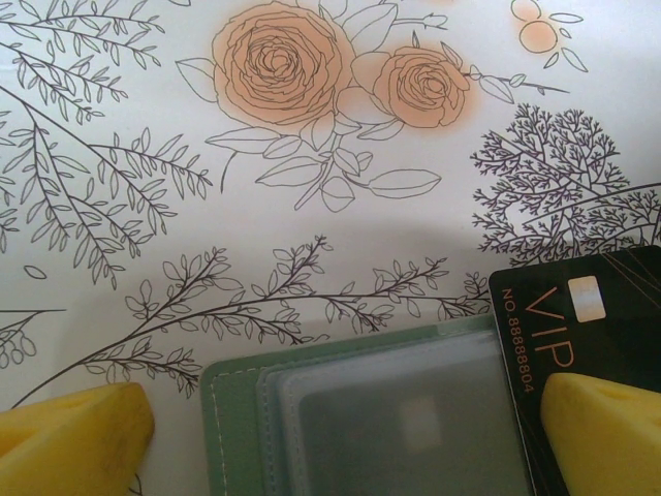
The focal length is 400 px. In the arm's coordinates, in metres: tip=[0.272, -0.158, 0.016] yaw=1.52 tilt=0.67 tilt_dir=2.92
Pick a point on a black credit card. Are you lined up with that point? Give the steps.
Black credit card: at (579, 315)
Where the gripper would land if lowered vertically: (340, 395)
Gap right in the image ≈ 0.058 m
Gap up in the image ≈ 0.017 m
Image right, in the arm's axes = (cos(yaw), sin(yaw)) = (cos(1.52), sin(1.52)) = (0.051, 0.999)
Image up, in the arm's axes = (-sin(yaw), cos(yaw)) = (-0.999, 0.051)
Move = gap right × image right + gap up × image up = 0.058 × (0.051, 0.999) + 0.017 × (-0.999, 0.051) = (-0.014, 0.059) m
New position = tip + move = (0.272, -0.158) + (-0.014, 0.059) = (0.258, -0.099) m
Length of the move = √((-0.014)² + 0.059²) = 0.061 m
Lined up (within 0.02 m)? 0.061 ≥ 0.02, so no
